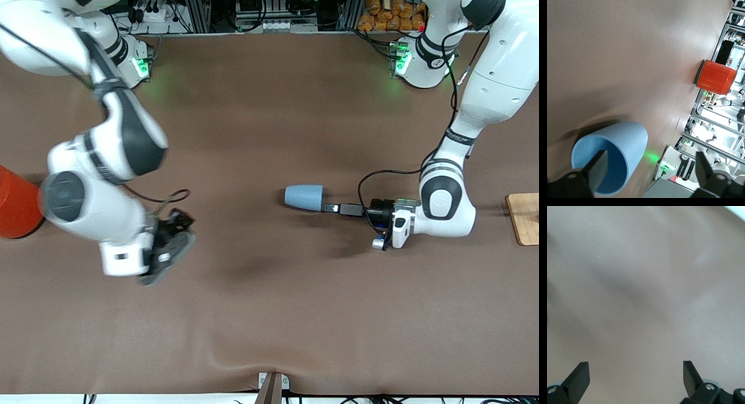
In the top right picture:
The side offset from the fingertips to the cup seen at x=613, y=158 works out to 0.062 meters left.
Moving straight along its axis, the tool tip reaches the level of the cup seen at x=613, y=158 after 0.071 meters.
